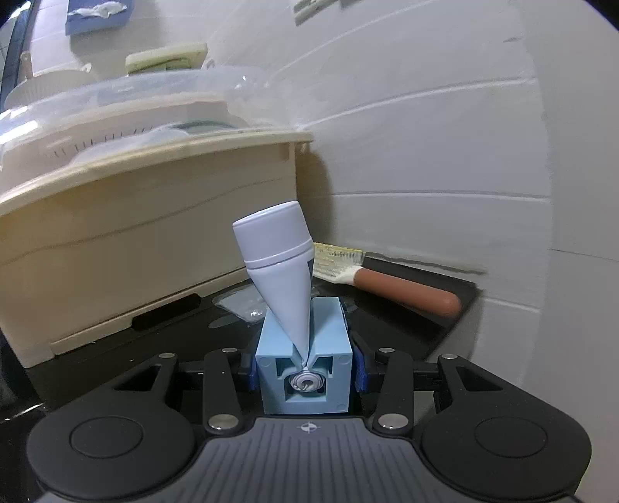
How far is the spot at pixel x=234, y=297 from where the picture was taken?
27.0 cm

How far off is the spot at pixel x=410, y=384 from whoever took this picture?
7.7 cm

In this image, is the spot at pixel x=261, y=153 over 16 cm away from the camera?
yep

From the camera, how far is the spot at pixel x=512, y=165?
18.4 cm

